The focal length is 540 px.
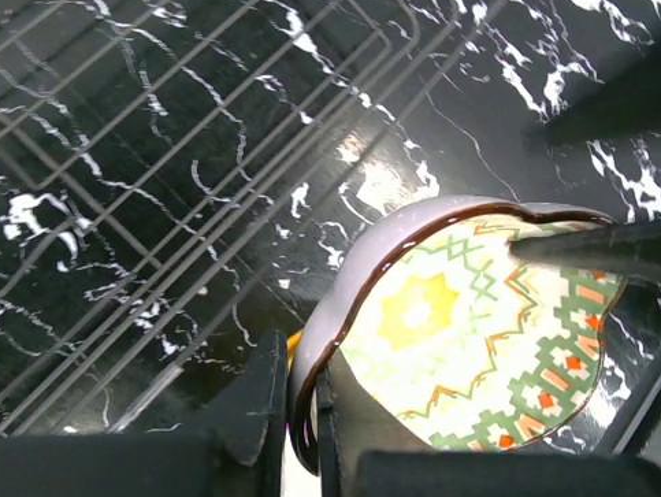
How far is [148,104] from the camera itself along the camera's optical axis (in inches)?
11.88

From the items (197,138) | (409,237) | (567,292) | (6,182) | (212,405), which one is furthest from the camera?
(197,138)

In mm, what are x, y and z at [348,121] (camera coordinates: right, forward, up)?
(11, 343, 80)

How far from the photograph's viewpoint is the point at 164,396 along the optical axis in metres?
0.292

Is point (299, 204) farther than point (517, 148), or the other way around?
point (517, 148)

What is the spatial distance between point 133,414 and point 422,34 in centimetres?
30.1

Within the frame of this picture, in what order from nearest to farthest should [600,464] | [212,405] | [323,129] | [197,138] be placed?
1. [600,464]
2. [212,405]
3. [197,138]
4. [323,129]

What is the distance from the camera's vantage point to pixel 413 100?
361mm

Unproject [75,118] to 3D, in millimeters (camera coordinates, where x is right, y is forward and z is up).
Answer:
(-138, 288, 71)

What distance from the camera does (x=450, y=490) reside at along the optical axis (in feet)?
0.135

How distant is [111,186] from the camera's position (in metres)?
0.291

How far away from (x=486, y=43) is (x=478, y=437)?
30.4cm

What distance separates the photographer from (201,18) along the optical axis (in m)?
0.316

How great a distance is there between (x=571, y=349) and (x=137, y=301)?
221 millimetres

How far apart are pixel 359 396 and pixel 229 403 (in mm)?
24

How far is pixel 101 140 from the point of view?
291 mm

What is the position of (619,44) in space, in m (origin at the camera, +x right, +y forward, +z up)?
(0.226, 0.430, 0.160)

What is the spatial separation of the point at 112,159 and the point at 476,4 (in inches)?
10.64

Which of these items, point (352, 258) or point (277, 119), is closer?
point (352, 258)

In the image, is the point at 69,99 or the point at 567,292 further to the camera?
the point at 69,99

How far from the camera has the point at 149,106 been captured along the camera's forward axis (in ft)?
0.991

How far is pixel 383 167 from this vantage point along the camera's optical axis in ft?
1.148

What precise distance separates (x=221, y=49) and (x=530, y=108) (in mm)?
223
